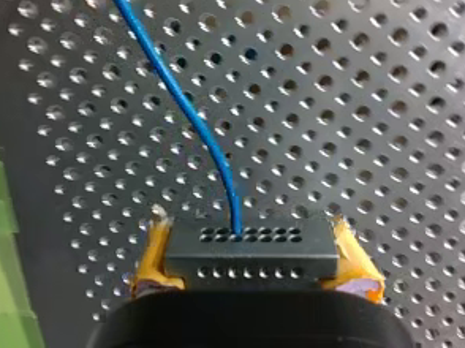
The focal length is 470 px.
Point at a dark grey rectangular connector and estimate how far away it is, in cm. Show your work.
Location: (282, 255)
Edges: (164, 257), (335, 250)
Apparent size = √((335 - 164)² + (257 - 250)²) = 171 px
Real size ≈ 4.1 cm
Distance = focal length × real size / apparent size = 470 × 4.1 / 171 = 11.3 cm
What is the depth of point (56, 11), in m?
0.27
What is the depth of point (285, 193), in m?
0.29
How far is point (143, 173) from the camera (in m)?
0.30
